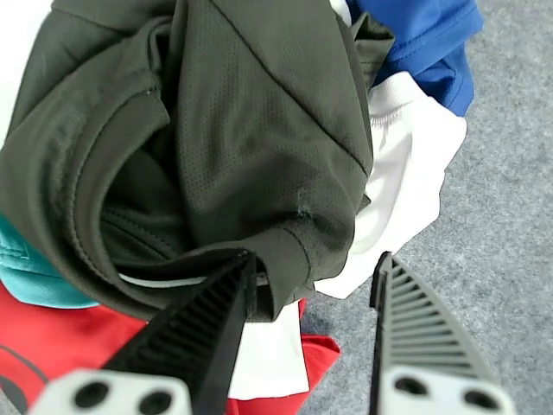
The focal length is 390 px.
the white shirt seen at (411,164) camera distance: 207 millimetres
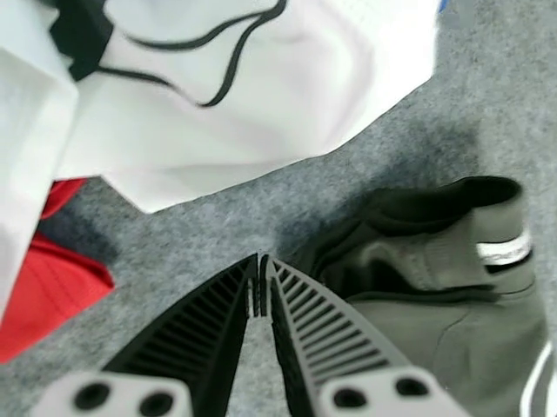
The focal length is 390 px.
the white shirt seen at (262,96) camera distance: 125 millimetres
